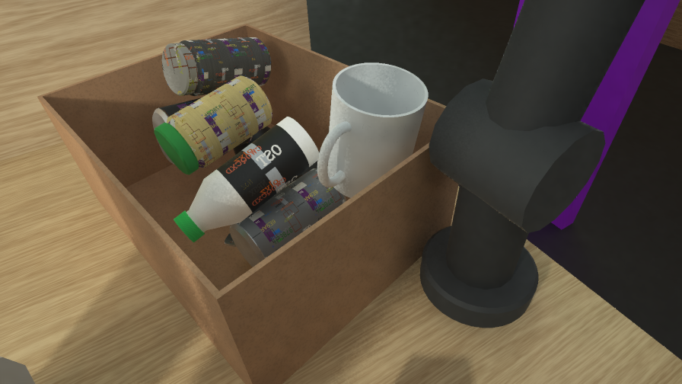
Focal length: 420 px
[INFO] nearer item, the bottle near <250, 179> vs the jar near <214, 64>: bottle
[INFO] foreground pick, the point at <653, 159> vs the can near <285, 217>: can near <285, 217>
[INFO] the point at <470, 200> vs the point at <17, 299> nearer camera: point at <470, 200>
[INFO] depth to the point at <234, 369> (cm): 41
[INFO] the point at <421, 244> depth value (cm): 49
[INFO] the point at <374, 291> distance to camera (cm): 45
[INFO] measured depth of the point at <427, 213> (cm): 46
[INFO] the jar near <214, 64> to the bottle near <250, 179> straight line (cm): 20
